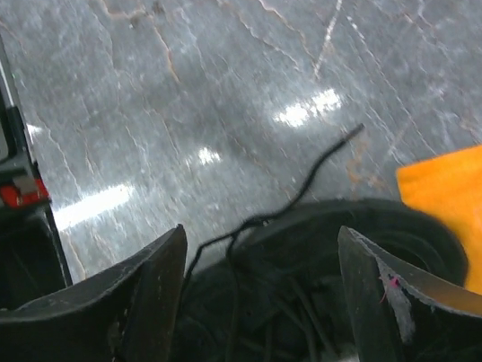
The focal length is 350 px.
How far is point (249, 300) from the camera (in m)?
0.207
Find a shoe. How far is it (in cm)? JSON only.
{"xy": [293, 322], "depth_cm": 19.7}
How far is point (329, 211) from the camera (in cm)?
23.8
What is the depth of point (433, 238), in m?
0.196
